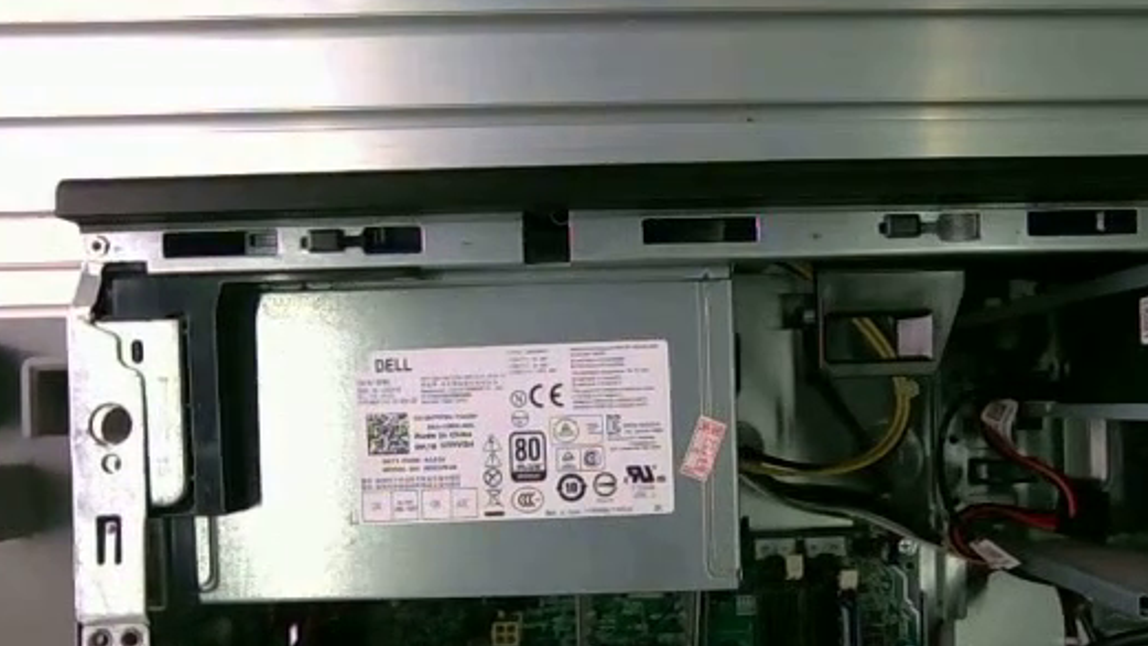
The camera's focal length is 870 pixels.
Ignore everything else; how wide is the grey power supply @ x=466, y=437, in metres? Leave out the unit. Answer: 0.078
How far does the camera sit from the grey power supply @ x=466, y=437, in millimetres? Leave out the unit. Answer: 213
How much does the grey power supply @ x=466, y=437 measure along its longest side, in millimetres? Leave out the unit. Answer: 115
